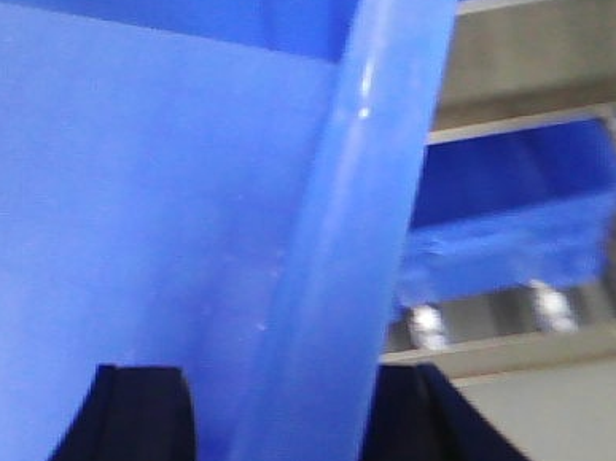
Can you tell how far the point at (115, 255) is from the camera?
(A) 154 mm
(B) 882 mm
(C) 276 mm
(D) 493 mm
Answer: (C)
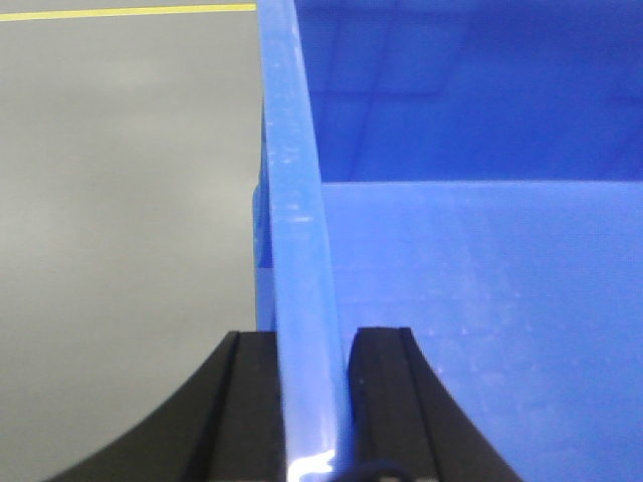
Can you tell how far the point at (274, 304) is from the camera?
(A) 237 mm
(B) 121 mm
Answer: (B)
